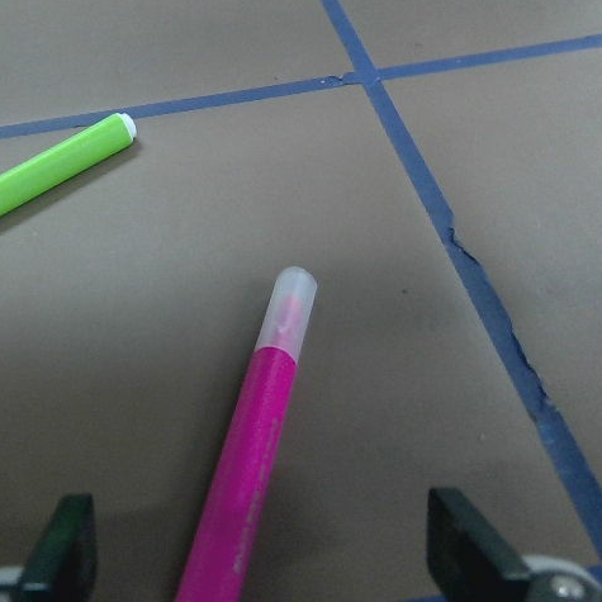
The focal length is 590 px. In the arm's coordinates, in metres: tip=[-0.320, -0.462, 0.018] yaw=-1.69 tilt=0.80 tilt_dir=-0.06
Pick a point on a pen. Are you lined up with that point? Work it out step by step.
Pen: at (224, 537)
Going straight down, the gripper lands at: (258, 523)
Gap right in the image ≈ -0.010 m
Gap up in the image ≈ -0.004 m
Image right, in the arm's axes = (cos(yaw), sin(yaw)) = (cos(-1.69), sin(-1.69)) = (-0.119, -0.993)
Image up, in the arm's axes = (-sin(yaw), cos(yaw)) = (0.993, -0.119)
Move = gap right · image right + gap up · image up = -0.010 · (-0.119, -0.993) + (-0.004) · (0.993, -0.119) = (-0.003, 0.010) m
Target = tip + move = (-0.320, -0.462) + (-0.003, 0.010) = (-0.323, -0.452) m
Length of the move = √((-0.003)² + 0.010²) = 0.010 m
Lined up (within 0.02 m)? 0.010 < 0.02, so yes
